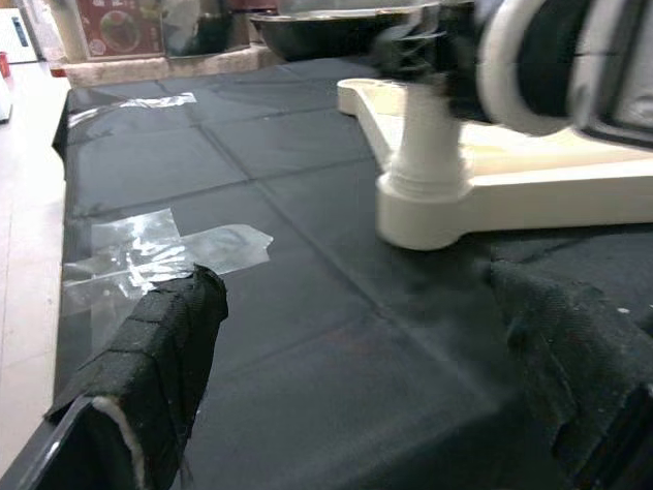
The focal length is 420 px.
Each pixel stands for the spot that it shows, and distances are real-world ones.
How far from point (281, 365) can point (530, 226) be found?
0.593ft

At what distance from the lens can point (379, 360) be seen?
175mm

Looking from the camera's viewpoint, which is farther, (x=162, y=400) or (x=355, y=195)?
(x=355, y=195)

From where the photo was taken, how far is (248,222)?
0.281 m

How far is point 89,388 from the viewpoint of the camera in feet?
0.197

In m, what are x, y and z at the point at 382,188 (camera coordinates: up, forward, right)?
(0.033, 0.249, 0.032)

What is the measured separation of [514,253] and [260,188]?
18.9cm

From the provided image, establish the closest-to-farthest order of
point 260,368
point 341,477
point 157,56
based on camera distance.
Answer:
point 341,477
point 260,368
point 157,56

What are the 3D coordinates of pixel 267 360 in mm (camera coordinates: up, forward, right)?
(-48, 177, -25)

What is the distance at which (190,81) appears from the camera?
0.776m

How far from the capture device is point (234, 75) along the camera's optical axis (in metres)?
0.813

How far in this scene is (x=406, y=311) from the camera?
20.1 centimetres

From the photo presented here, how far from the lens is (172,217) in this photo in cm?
29.0

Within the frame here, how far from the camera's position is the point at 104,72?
0.825 metres

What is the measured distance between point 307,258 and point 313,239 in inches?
0.87

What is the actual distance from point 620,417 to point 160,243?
0.249 metres

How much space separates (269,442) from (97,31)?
2.982 feet

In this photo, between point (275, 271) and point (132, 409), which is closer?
point (132, 409)

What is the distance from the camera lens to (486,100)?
0.590 ft

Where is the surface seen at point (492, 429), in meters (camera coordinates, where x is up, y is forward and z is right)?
(-0.067, 0.154, 0.060)

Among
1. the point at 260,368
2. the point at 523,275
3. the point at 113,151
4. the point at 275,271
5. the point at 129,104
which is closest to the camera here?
the point at 523,275

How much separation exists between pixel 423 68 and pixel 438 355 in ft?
0.416

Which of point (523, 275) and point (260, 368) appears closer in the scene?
point (523, 275)
